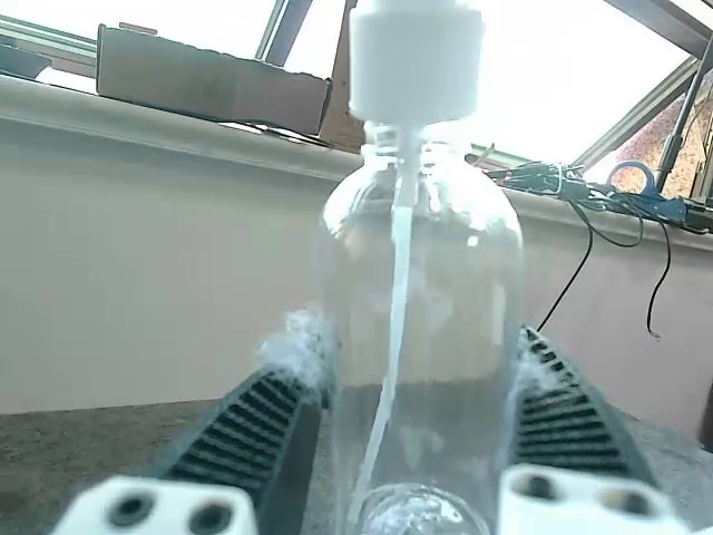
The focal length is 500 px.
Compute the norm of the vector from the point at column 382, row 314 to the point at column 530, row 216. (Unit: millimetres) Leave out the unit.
615

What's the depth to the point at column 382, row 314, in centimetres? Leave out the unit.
10.9

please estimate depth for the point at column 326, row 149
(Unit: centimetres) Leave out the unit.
47.4

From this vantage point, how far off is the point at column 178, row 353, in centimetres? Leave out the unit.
48.0

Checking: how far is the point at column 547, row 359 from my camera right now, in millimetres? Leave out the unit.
107

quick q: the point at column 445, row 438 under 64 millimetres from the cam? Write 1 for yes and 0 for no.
0

